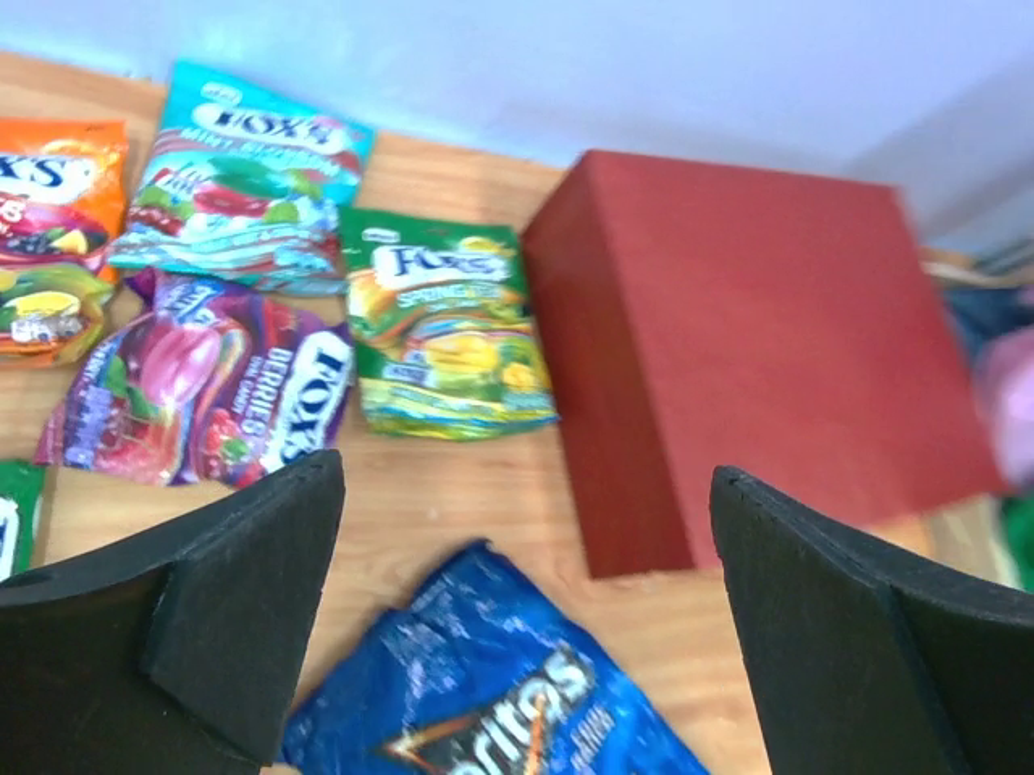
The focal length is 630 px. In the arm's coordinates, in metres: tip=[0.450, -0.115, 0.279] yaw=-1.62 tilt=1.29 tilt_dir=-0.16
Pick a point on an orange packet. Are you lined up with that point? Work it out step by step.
Orange packet: pixel (41, 186)
Where the gripper would land, going straight down: (357, 579)
Gap right in the image ≈ -0.207 m
Gap up in the image ≈ 0.195 m
Image right, in the arm's axes = (cos(yaw), sin(yaw)) = (cos(-1.62), sin(-1.62)) = (-0.049, -0.999)
Image up, in the arm's axes = (-sin(yaw), cos(yaw)) = (0.999, -0.049)
Move = gap right × image right + gap up × image up = -0.207 × (-0.049, -0.999) + 0.195 × (0.999, -0.049) = (0.205, 0.197) m
Target = tip + move = (0.450, -0.115) + (0.205, 0.197) = (0.655, 0.082) m
Distance to move = √(0.205² + 0.197²) = 0.284 m
Lined up (within 0.02 m)? 0.284 ≥ 0.02, so no
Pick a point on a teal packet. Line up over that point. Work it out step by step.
Teal packet: pixel (243, 178)
Where the gripper would land, going straight down: (357, 579)
Gap right in the image ≈ -0.107 m
Gap up in the image ≈ 0.231 m
Image right, in the arm's axes = (cos(yaw), sin(yaw)) = (cos(-1.62), sin(-1.62)) = (-0.049, -0.999)
Image up, in the arm's axes = (-sin(yaw), cos(yaw)) = (0.999, -0.049)
Move = gap right × image right + gap up × image up = -0.107 × (-0.049, -0.999) + 0.231 × (0.999, -0.049) = (0.236, 0.096) m
Target = tip + move = (0.450, -0.115) + (0.236, 0.096) = (0.686, -0.019) m
Distance to move = √(0.236² + 0.096²) = 0.255 m
Lined up to begin with (within 0.02 m)? 0.255 ≥ 0.02, so no
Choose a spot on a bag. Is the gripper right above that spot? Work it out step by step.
Bag: pixel (449, 333)
Where the gripper would land, going straight down: (357, 579)
Gap right in the image ≈ 0.035 m
Gap up in the image ≈ 0.157 m
Image right, in the arm's axes = (cos(yaw), sin(yaw)) = (cos(-1.62), sin(-1.62)) = (-0.049, -0.999)
Image up, in the arm's axes = (-sin(yaw), cos(yaw)) = (0.999, -0.049)
Move = gap right × image right + gap up × image up = 0.035 × (-0.049, -0.999) + 0.157 × (0.999, -0.049) = (0.155, -0.043) m
Target = tip + move = (0.450, -0.115) + (0.155, -0.043) = (0.605, -0.158) m
Distance to move = √(0.155² + (-0.043)²) = 0.161 m
Lined up (within 0.02 m)? 0.161 ≥ 0.02, so no
